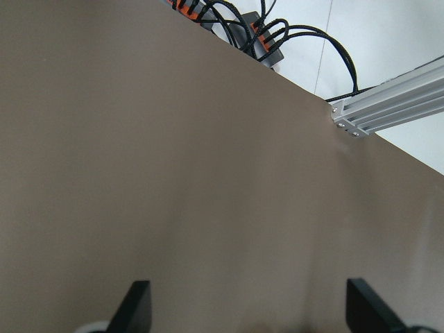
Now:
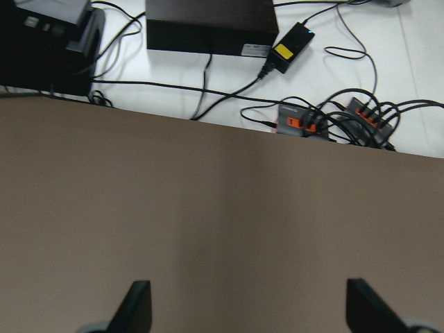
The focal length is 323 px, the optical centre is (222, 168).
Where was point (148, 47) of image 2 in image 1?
out of view
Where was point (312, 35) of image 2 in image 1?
out of view
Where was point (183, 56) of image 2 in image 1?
out of view
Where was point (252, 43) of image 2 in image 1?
out of view
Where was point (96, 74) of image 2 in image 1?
out of view
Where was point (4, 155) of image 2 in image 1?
out of view
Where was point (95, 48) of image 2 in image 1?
out of view
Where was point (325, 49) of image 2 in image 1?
out of view
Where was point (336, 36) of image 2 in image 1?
out of view
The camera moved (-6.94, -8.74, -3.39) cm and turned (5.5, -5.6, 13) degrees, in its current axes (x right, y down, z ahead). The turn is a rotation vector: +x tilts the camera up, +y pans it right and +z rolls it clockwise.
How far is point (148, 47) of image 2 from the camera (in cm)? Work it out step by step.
Match in image 1: out of view, so can't triangulate
Depth ~ 54.8 cm
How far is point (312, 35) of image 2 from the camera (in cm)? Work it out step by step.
Match in image 1: out of view, so can't triangulate
Depth ~ 62.9 cm
